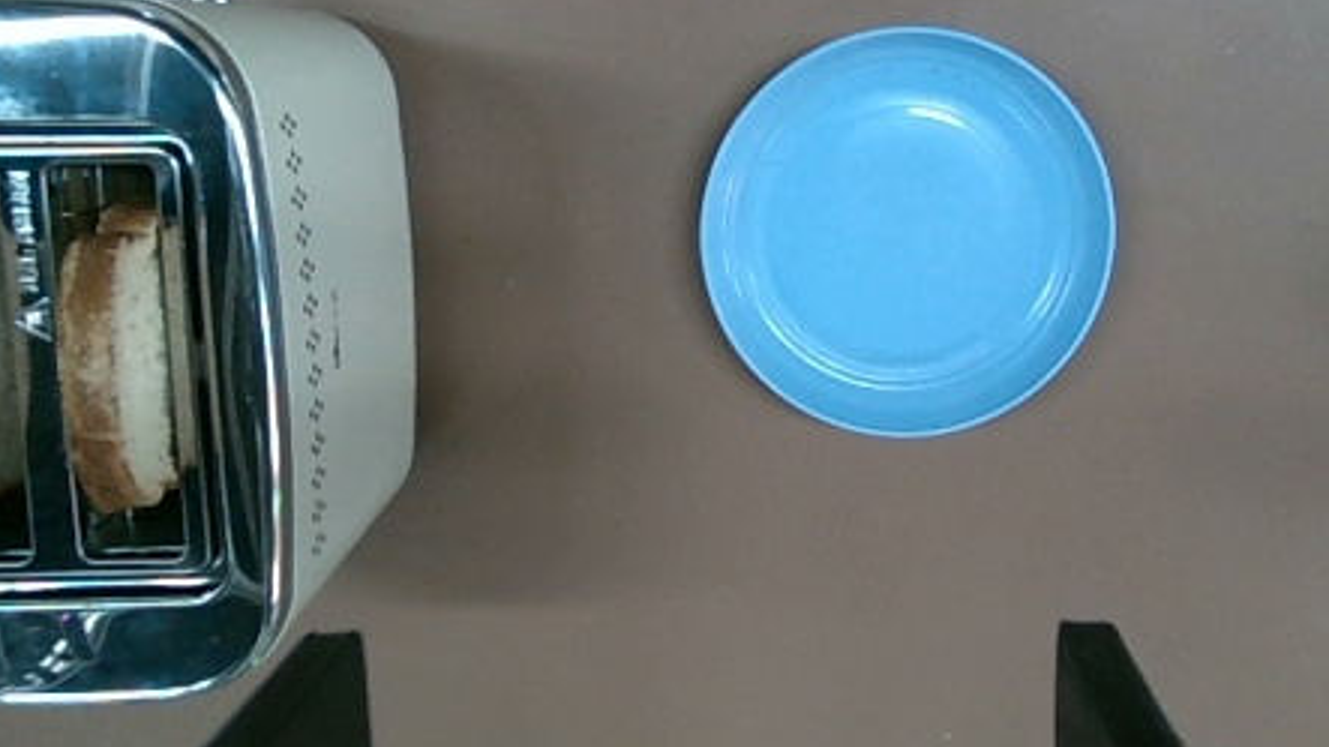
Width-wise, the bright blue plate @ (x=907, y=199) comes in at 197 mm.
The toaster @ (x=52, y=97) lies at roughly 373 mm from the camera.
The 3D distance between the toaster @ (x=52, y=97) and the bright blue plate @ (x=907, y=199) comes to 353 mm.
